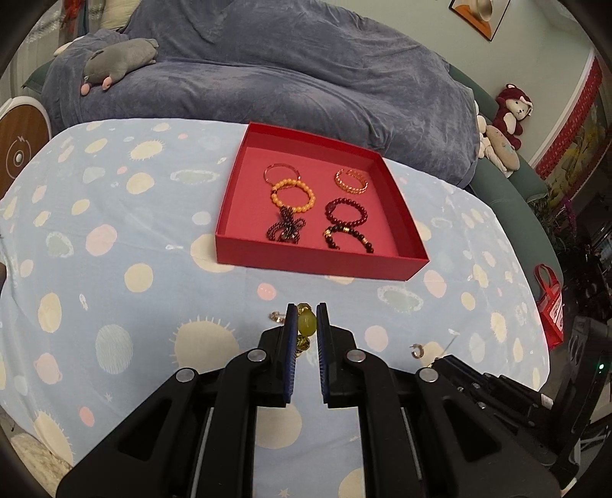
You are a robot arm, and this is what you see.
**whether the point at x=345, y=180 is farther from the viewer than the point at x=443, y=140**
no

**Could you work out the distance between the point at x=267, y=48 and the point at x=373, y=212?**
109.6 centimeters

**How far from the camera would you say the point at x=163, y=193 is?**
26.8 centimeters

